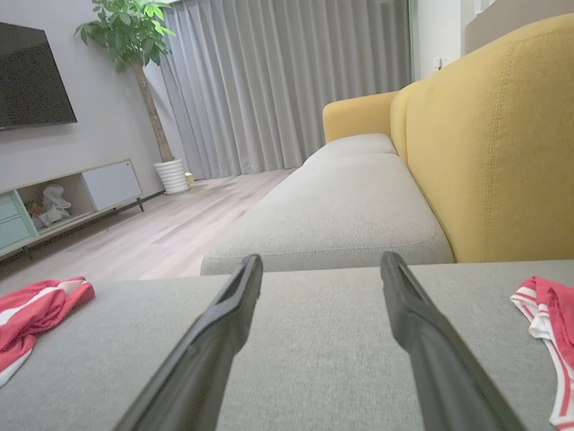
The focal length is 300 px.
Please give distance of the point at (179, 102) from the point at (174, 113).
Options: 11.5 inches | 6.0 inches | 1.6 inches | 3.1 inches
6.0 inches
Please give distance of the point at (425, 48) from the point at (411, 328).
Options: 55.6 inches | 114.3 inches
114.3 inches
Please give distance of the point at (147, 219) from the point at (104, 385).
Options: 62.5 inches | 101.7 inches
101.7 inches
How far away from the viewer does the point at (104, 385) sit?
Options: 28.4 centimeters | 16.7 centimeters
28.4 centimeters
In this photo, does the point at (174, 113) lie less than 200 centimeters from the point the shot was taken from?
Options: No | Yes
No
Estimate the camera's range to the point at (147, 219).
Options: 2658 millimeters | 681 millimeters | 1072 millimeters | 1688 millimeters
2658 millimeters
